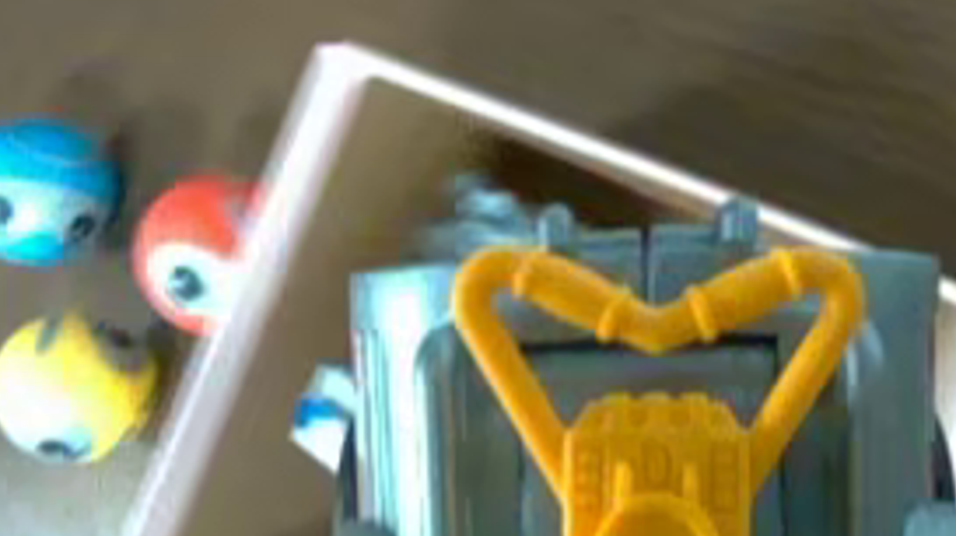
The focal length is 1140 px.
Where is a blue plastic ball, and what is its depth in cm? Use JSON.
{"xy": [36, 183], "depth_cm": 46.2}
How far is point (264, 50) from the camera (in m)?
0.476
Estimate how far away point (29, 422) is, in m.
0.430
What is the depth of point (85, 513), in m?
0.481
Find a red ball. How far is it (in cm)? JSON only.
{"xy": [190, 232], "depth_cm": 39.4}
